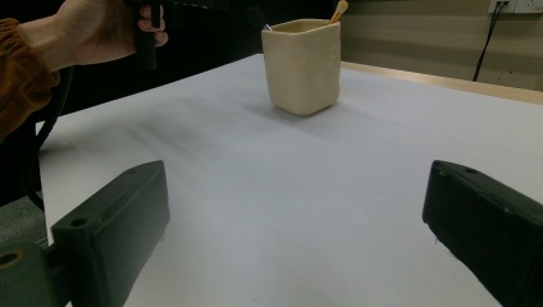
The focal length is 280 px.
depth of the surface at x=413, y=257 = 18.6 centimetres
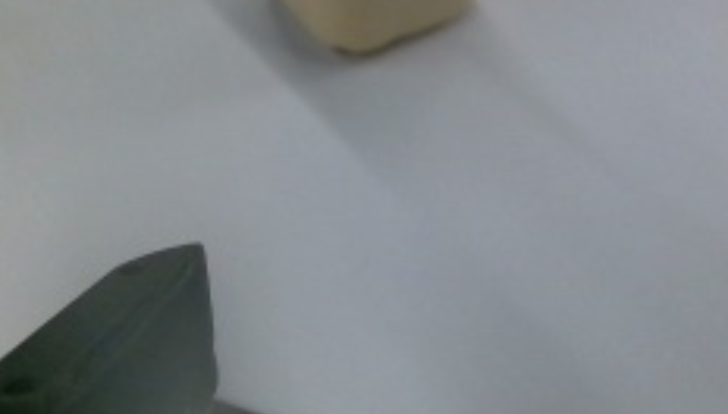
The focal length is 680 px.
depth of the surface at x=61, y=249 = 25.3 centimetres
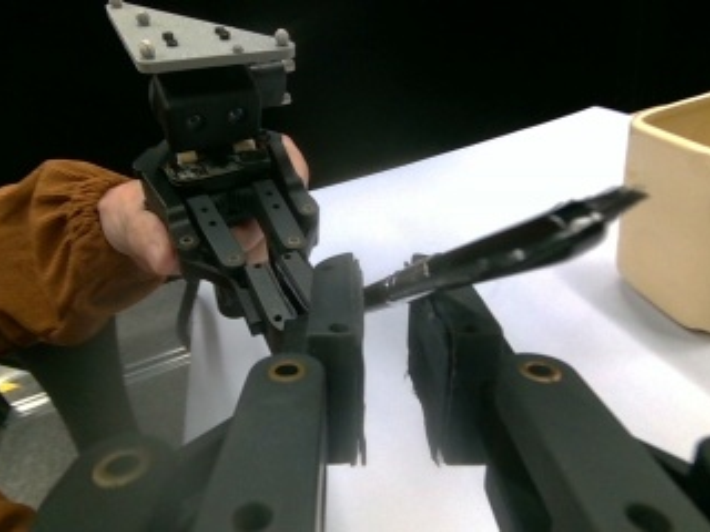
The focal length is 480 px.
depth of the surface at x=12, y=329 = 31.4 centimetres
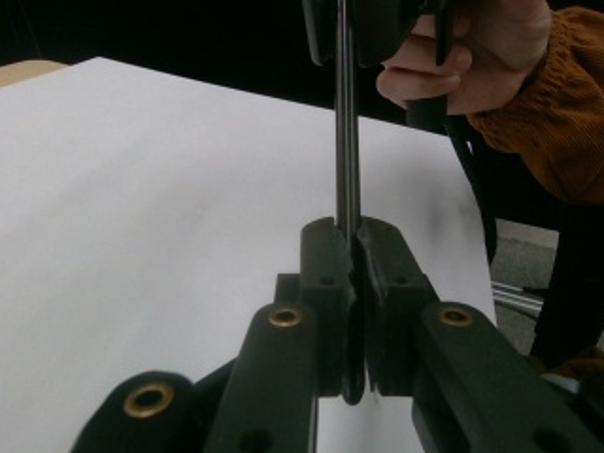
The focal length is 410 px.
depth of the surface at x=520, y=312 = 123.7 centimetres
